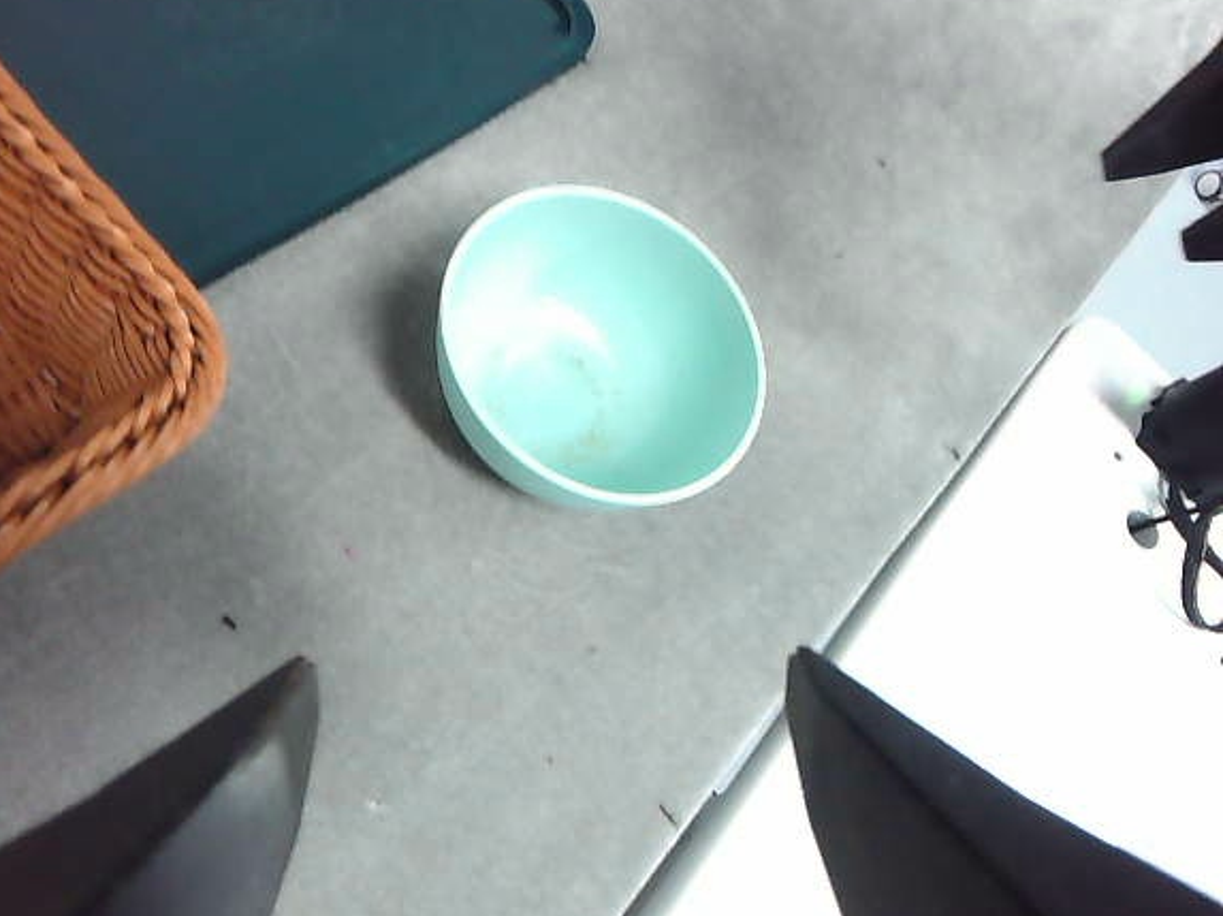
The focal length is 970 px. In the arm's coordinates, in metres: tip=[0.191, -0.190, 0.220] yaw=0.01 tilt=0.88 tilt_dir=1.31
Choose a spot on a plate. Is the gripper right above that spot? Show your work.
Plate: pixel (244, 84)
Spot straight below the gripper: (355, 840)
Gap right in the image ≈ -0.068 m
Gap up in the image ≈ 0.266 m
Image right, in the arm's axes = (cos(yaw), sin(yaw)) = (cos(0.01), sin(0.01)) = (1.000, 0.010)
Image up, in the arm's axes = (-sin(yaw), cos(yaw)) = (-0.010, 1.000)
Move = gap right * image right + gap up * image up = -0.068 * (1.000, 0.010) + 0.266 * (-0.010, 1.000) = (-0.071, 0.265) m
New position = tip + move = (0.191, -0.190) + (-0.071, 0.265) = (0.120, 0.075) m
Length of the move = sqrt((-0.071)^2 + 0.265^2) = 0.274 m
Lined up (within 0.02 m)? 0.274 >= 0.02, so no
